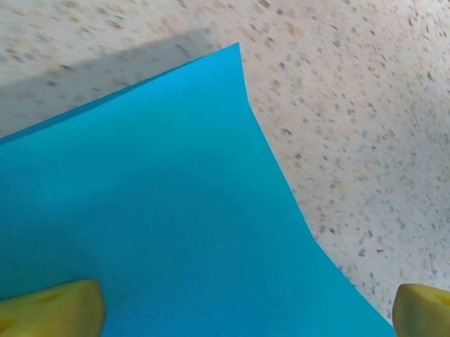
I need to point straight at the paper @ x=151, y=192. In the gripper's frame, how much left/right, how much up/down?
Move the gripper 3.0 cm to the left and 2.1 cm up.
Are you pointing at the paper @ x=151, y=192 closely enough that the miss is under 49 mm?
Yes
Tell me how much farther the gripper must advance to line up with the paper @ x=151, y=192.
2.3 cm or so.
